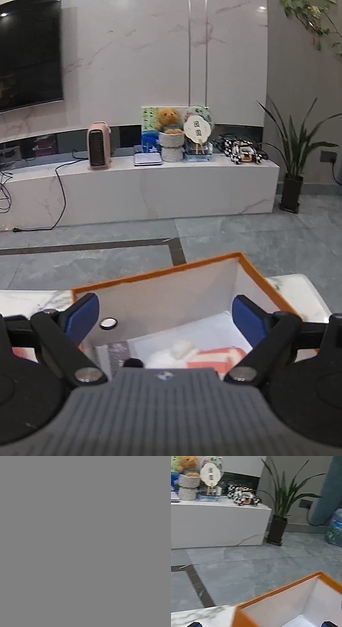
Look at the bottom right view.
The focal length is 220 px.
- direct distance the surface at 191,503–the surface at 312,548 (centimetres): 115.3
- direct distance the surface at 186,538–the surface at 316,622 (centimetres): 111.5
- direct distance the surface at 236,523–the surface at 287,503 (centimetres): 47.5
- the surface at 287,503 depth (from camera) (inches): 67.8
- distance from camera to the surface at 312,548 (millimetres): 1951
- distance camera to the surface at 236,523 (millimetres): 1504
